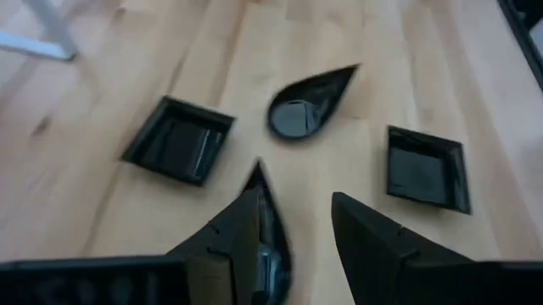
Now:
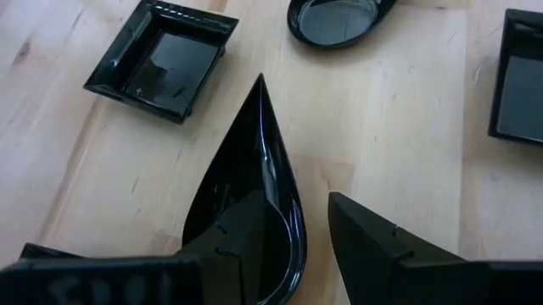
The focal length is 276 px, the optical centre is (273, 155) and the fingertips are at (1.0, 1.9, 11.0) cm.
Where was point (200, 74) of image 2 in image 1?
[210, 152]
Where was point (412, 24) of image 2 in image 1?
[340, 126]
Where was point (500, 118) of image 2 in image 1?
[391, 182]
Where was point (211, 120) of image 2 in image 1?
[217, 184]
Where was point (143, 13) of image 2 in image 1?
[162, 105]
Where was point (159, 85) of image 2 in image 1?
[178, 158]
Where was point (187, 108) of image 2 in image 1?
[202, 176]
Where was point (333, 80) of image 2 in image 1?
[297, 158]
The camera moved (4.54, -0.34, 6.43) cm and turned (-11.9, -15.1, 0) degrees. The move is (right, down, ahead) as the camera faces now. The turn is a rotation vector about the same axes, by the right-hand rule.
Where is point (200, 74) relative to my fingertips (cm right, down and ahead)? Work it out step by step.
In image 1: (210, 152)
Lens distortion: small
Corrected for the turn = (210, 152) rotated by (11.9, 15.1, 0) degrees = (283, 94)
Parallax in x = 283 − 200 = 83 px
Pixels from centre = 283 − 273 = 10 px
Depth = (focal length × move right − pixels from centre × move ahead) / parallax = (276 × 4.54 − 10 × 6.43) / 83 = (1253.04 − 64.3) / 83 = 1188.74 / 83 = 14.3 cm
Right of the camera = (x − centre x) × depth / focal length = (200 − 273) × 14.3 / 276 = -3.8 cm
Down from the camera = (y − centre y) × depth / focal length = (74 − 155) × 14.3 / 276 = -4.2 cm
From the fingertips = (right, down, depth) − fingertips = (-3.8, -4.2, 14.3) − (1.0, 1.9, 11.0) = (-4.8, -6.1, 3.3) cm
Between the fingers? no
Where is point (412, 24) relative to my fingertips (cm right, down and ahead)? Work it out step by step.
In image 1: (340, 126)
Lens distortion: small
Corrected for the turn = (340, 126) rotated by (11.9, 15.1, 0) degrees = (430, 59)
Parallax in y = 59 − 24 = 35 px
Pixels from centre = 59 − 155 = -96 px
Depth = (focal length × move down − pixels from centre × move ahead) / parallax = (276 × (-0.34) − (-96) × 6.43) / 35 = (-93.84 − (-617.28)) / 35 = 523.44 / 35 = 15.0 cm
Right of the camera = (x − centre x) × depth / focal length = (412 − 273) × 15.0 / 276 = 7.6 cm
Down from the camera = (y − centre y) × depth / focal length = (24 − 155) × 15.0 / 276 = -7.1 cm
From the fingertips = (right, down, depth) − fingertips = (7.6, -7.1, 15.0) − (1.0, 1.9, 11.0) = (6.6, -9.0, 4.0) cm
Between the fingers? no
